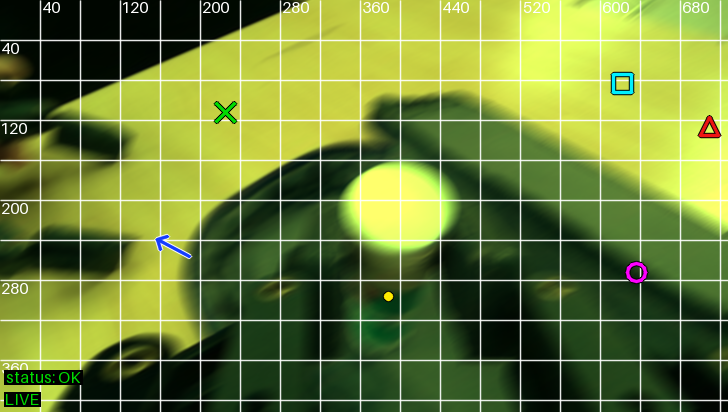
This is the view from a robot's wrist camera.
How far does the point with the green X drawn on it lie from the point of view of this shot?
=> 29.0 cm or so.
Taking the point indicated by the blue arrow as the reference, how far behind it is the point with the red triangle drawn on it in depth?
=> My estimate is 3.5 cm.
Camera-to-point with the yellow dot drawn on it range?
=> It's about 9.9 cm away.
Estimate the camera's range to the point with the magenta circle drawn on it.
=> Close to 13.1 cm.
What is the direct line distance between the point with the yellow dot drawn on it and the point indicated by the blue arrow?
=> My estimate is 17.1 cm.
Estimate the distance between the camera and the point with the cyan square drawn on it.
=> That's 28.6 cm.
